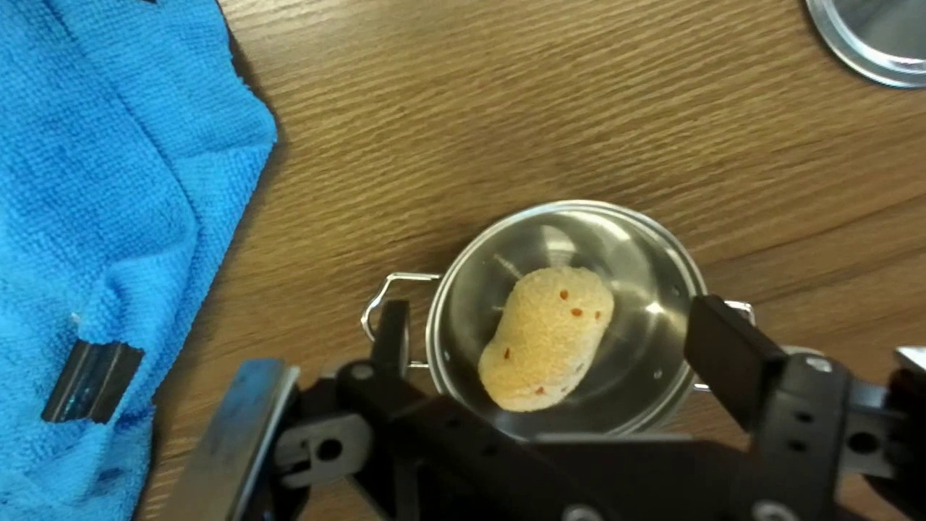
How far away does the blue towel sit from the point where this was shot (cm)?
19.4 cm
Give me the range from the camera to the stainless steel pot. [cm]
20.9 cm
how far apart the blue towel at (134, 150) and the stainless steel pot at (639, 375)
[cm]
20.8 cm
